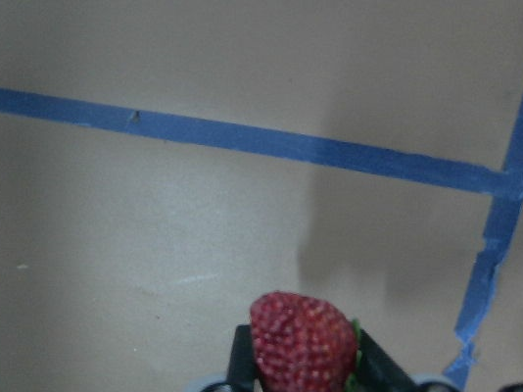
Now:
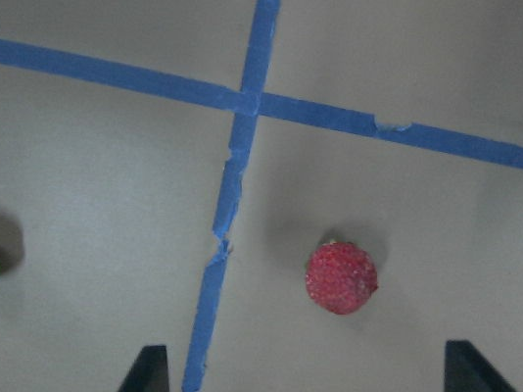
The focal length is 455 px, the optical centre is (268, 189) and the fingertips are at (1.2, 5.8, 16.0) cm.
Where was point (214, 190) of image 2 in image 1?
[461, 286]
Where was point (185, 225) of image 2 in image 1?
[421, 325]
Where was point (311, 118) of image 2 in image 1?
out of view
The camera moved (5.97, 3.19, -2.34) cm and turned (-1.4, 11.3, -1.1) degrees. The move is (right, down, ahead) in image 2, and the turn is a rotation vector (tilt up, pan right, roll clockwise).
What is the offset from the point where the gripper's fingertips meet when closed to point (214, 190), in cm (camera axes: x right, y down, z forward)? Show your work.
Same point in image 1: (461, 286)
Lens distortion: small
Corrected for the turn = (461, 286) rotated by (1.4, -11.3, 1.1) degrees = (360, 272)
Disparity in x = 360 - 214 = 146 px
Pixels from centre = 360 - 268 = 92 px
Depth = (focal length * move right - pixels from centre * move ahead) / disparity = (455 * 5.97 - 92 * (-2.34)) / 146 = (2716.35 - (-215.28)) / 146 = 2931.63 / 146 = 20.1 cm
Right of the camera = (x - centre x) * depth / focal length = (214 - 268) * 20.1 / 455 = -2.4 cm
Down from the camera = (y - centre y) * depth / focal length = (190 - 189) * 20.1 / 455 = 0.0 cm
From the fingertips = (right, down, depth) - fingertips = (-2.4, 0.0, 20.1) - (1.2, 5.8, 16.0) = (-3.6, -5.8, 4.1) cm
If I closed now, would that point be between the fingertips? no
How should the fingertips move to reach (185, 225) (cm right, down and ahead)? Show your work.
Same point in image 1: (421, 325)
Lens distortion: small
Corrected for the turn = (421, 325) rotated by (1.4, -11.3, 1.1) degrees = (323, 309)
Disparity in x = 323 - 185 = 138 px
Pixels from centre = 323 - 268 = 55 px
Depth = (focal length * move right - pixels from centre * move ahead) / disparity = (455 * 5.97 - 55 * (-2.34)) / 138 = (2716.35 - (-128.7)) / 138 = 2845.05 / 138 = 20.6 cm
Right of the camera = (x - centre x) * depth / focal length = (185 - 268) * 20.6 / 455 = -3.8 cm
Down from the camera = (y - centre y) * depth / focal length = (225 - 189) * 20.6 / 455 = 1.6 cm
From the fingertips = (right, down, depth) - fingertips = (-3.8, 1.6, 20.6) - (1.2, 5.8, 16.0) = (-5.0, -4.2, 4.6) cm
If I closed now, would that point be between the fingertips? no
